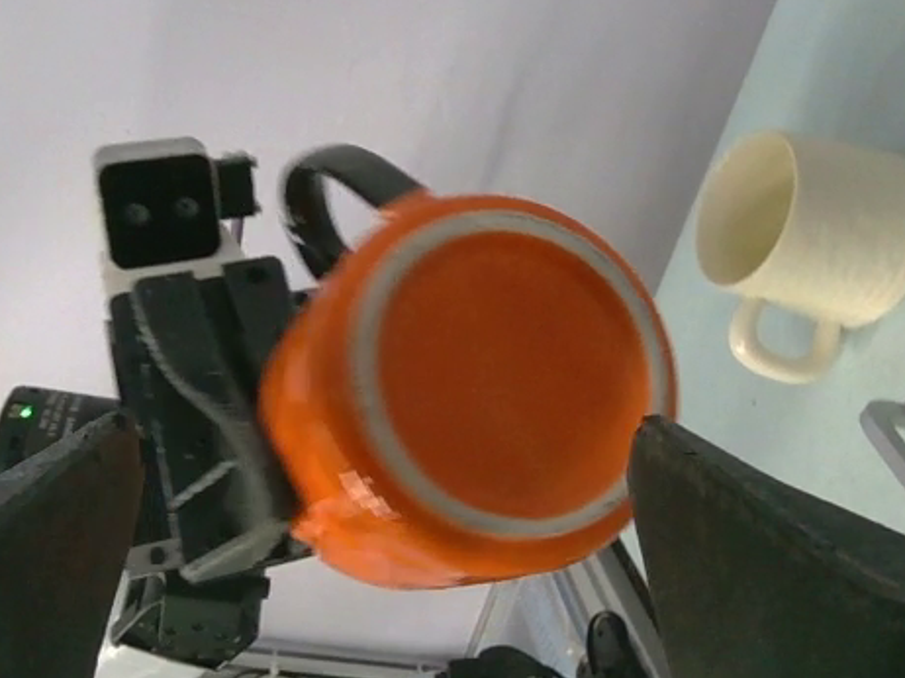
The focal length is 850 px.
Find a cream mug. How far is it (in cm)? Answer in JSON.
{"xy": [821, 210], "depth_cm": 42.5}
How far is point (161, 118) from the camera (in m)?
0.68
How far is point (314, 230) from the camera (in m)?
0.24
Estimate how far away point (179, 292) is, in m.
0.28
